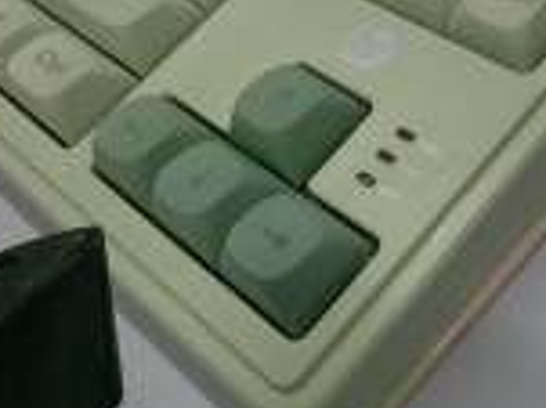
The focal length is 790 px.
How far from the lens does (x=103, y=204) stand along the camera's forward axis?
0.473 feet

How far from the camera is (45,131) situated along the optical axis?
0.160 meters

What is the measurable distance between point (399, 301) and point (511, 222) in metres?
0.025

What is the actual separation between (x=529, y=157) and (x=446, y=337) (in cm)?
3.2

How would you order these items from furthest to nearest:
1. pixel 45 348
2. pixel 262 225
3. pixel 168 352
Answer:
pixel 168 352, pixel 262 225, pixel 45 348

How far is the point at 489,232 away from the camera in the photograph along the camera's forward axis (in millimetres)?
121

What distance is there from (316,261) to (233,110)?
3.4cm

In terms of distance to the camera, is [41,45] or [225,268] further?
[41,45]

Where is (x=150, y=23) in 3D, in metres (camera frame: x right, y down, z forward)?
(-0.023, -0.035, 0.159)

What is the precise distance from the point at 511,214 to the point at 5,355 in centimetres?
7.9

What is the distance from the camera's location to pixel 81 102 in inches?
6.15

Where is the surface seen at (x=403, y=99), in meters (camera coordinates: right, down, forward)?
(0.022, -0.018, 0.131)

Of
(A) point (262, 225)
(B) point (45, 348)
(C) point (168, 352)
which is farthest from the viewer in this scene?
(C) point (168, 352)

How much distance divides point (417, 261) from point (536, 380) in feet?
0.095

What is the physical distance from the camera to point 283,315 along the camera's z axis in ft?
0.385

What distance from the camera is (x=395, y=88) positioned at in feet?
0.436

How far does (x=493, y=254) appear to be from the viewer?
0.125 meters

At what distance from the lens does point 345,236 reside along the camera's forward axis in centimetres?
11.9

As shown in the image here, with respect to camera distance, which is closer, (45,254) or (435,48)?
(45,254)

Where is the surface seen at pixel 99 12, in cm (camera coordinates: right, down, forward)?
(-3.3, -3.8, 16.3)

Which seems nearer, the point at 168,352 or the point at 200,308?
the point at 200,308

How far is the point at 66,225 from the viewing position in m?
0.148

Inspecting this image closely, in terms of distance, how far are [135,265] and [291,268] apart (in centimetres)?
3.2
